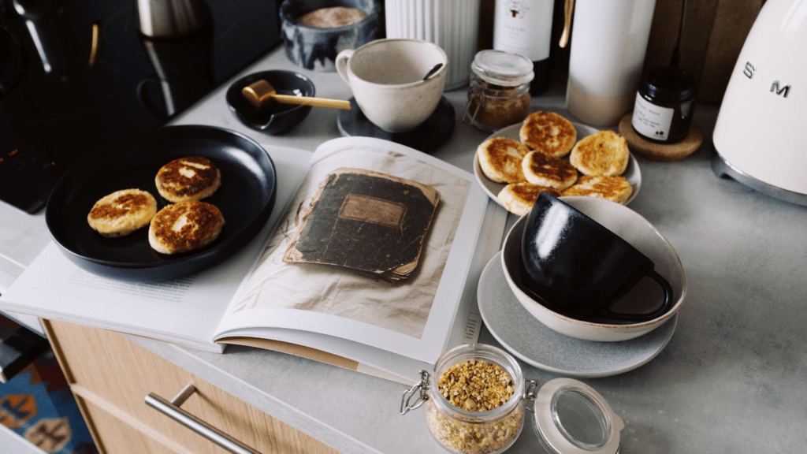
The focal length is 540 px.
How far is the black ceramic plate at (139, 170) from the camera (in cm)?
77.1
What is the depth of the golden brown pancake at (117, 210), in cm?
72.2
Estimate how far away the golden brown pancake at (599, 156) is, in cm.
76.4
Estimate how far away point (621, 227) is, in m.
0.58
